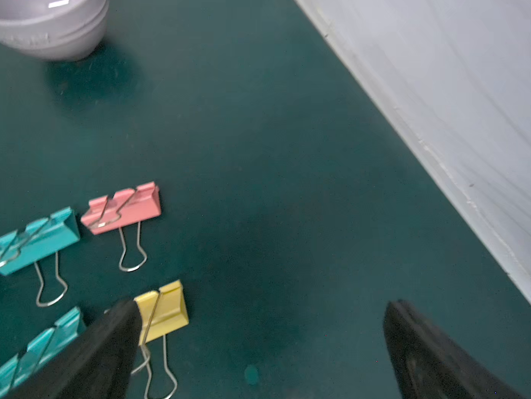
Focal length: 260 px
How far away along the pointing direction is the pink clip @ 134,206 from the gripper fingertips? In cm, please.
Approximately 11.4 centimeters.
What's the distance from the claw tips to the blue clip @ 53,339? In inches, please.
Approximately 6.4 inches.
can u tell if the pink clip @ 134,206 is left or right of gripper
Left.
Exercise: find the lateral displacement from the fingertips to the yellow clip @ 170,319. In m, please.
0.060 meters left.
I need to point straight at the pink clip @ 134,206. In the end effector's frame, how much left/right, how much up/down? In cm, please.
10.1 centimeters left, 3.1 centimeters down.
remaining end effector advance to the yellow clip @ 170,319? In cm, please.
Approximately 5.4 centimeters.
